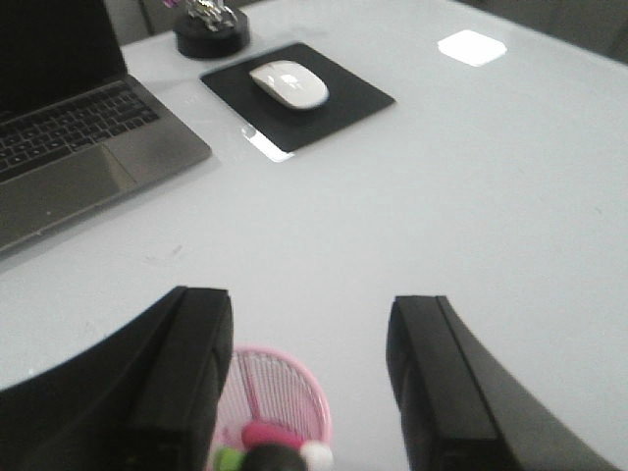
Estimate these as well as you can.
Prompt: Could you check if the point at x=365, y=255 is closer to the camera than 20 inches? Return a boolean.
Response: True

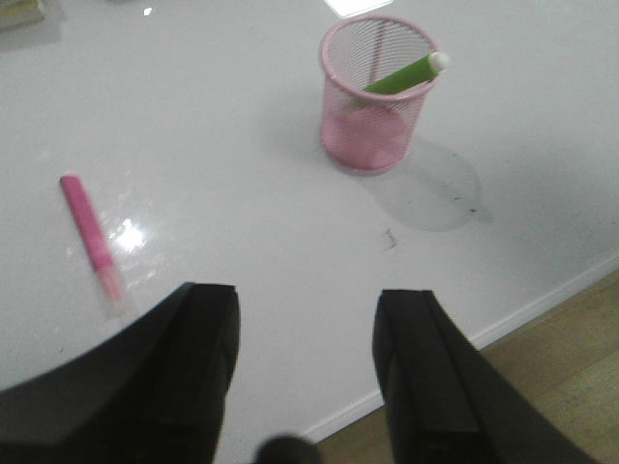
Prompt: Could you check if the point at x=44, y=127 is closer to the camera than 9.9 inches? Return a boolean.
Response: False

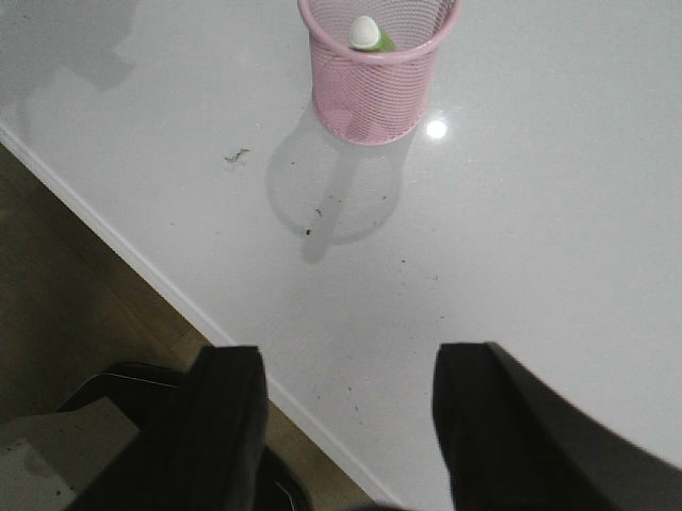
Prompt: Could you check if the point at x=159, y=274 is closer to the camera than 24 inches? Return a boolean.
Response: True

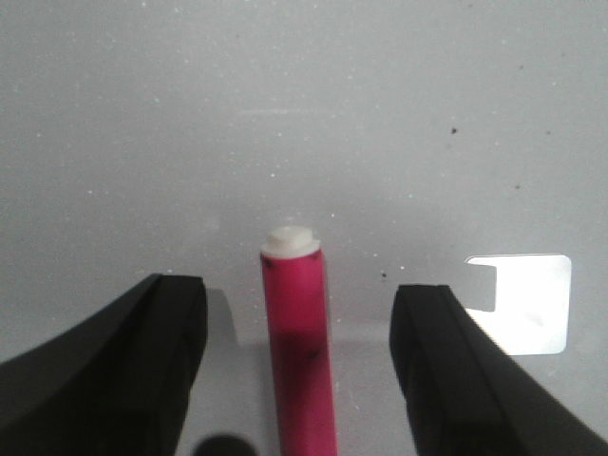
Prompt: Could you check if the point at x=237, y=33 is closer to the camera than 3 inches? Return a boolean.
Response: False

